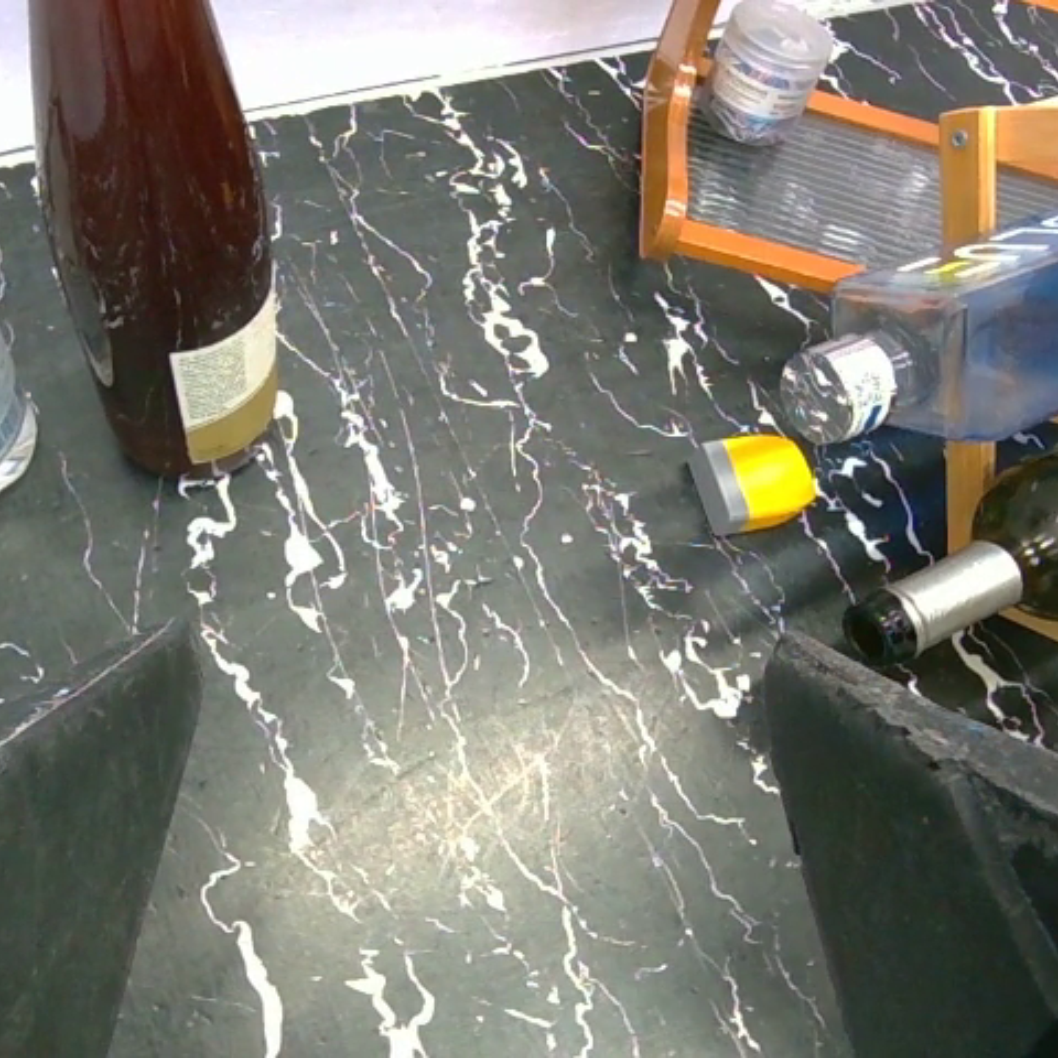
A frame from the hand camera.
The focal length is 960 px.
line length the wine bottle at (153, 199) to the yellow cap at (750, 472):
11.4 inches
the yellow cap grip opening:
2.2 inches
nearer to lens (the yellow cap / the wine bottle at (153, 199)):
the wine bottle
